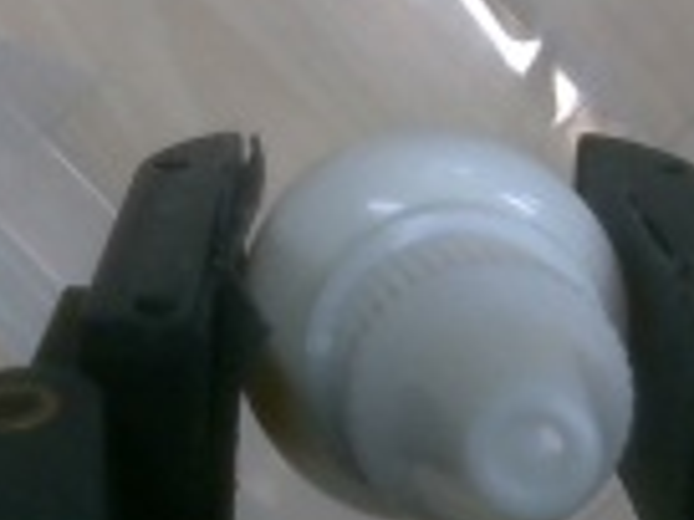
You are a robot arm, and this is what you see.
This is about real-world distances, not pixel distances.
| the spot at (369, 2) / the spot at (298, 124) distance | 0.029 metres |
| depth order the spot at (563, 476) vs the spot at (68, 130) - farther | The spot at (68, 130) |
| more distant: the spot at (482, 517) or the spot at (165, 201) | The spot at (165, 201) |
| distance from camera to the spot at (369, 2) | 0.227 metres |
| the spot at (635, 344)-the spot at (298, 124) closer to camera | The spot at (635, 344) |
